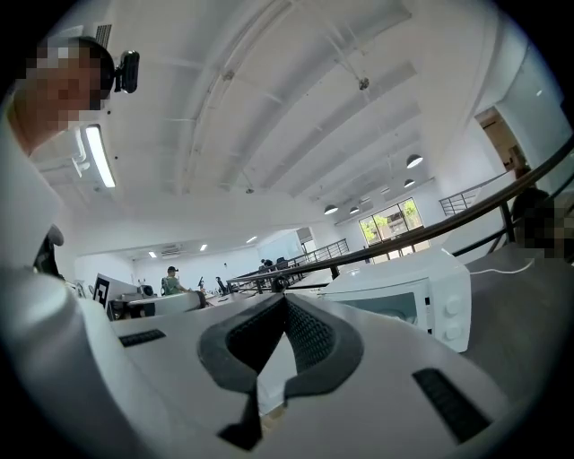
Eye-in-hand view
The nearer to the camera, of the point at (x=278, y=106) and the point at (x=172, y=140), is the point at (x=172, y=140).
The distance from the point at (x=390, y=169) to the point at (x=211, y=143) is 6.85 m.
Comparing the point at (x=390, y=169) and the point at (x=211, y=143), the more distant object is the point at (x=390, y=169).
